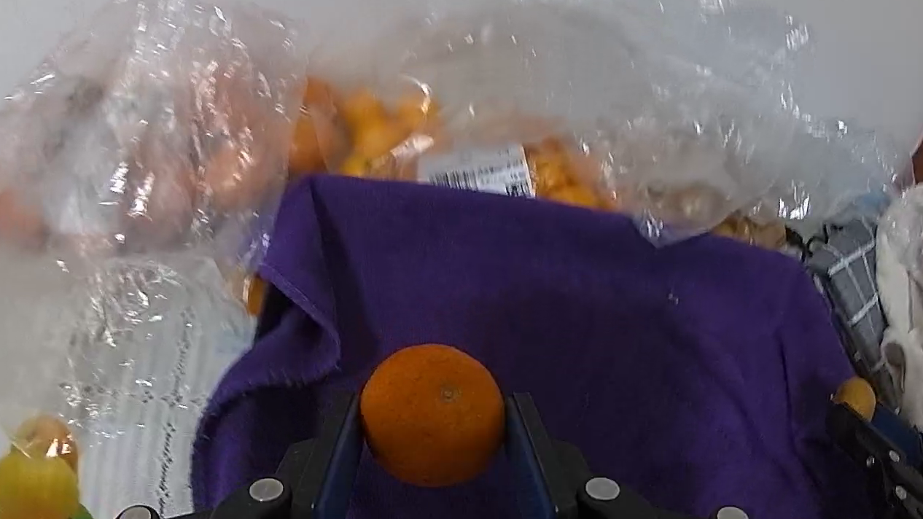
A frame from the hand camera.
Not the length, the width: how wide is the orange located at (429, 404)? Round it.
4 centimeters.

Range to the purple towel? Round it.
21 centimeters.

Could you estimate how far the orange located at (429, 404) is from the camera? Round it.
11 centimeters.

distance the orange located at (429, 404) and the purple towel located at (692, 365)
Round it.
17 centimeters.

